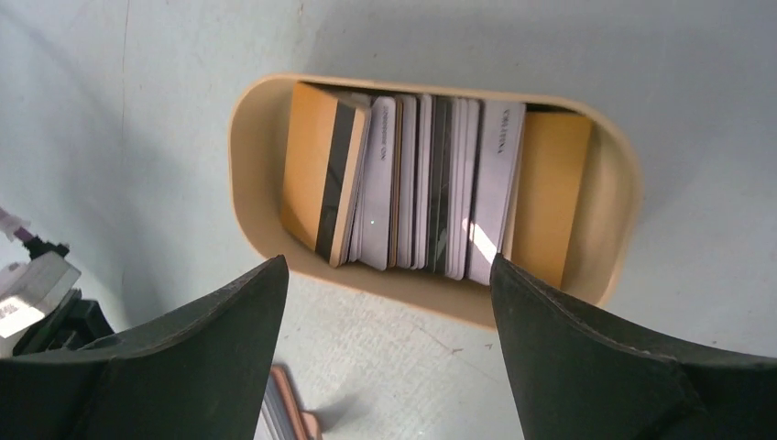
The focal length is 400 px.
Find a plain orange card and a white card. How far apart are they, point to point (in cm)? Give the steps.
Plain orange card: at (550, 192), depth ~ 17.0 cm
White card: at (494, 175), depth ~ 17.3 cm
Gap across the image ~ 2.5 cm
Depth gap = 17.3 - 17.0 = 0.3 cm
Total distance = sqrt(gap across the image**2 + depth gap**2) = sqrt(2.5**2 + 0.3**2) = 2.5 cm
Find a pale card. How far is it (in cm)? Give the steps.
Position in the image: (377, 175)
Opposite edges: (370, 265), (380, 96)
Size in the image = sqrt((380 - 370)**2 + (265 - 96)**2) = 169 px
True size ~ 8.4 cm
Depth = focal length * true size / size in the image = 400 * 8.4 / 169 = 19.9 cm
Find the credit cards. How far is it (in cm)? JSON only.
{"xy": [432, 175], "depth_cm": 18.3}
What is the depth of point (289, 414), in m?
0.304
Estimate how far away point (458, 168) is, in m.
0.178
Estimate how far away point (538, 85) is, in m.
0.182
